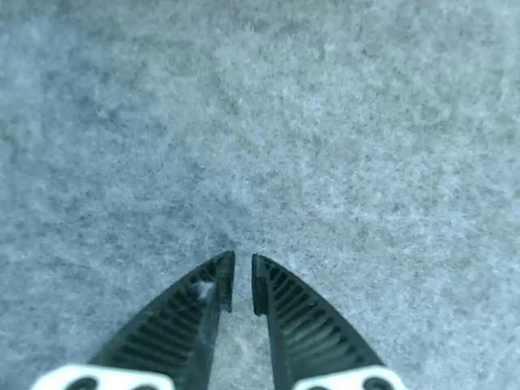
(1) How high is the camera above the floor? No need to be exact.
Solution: 14 cm.
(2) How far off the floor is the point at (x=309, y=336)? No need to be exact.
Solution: 4 cm.
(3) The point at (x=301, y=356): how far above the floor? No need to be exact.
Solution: 5 cm.
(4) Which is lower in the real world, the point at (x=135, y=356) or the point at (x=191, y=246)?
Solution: The point at (x=191, y=246).
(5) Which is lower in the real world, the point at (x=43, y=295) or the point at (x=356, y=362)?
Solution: The point at (x=43, y=295).
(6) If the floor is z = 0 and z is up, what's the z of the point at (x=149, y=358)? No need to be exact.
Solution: 5 cm.
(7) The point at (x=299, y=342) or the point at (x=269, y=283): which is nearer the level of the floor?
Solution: The point at (x=269, y=283).
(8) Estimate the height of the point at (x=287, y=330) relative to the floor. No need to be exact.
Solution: 4 cm.
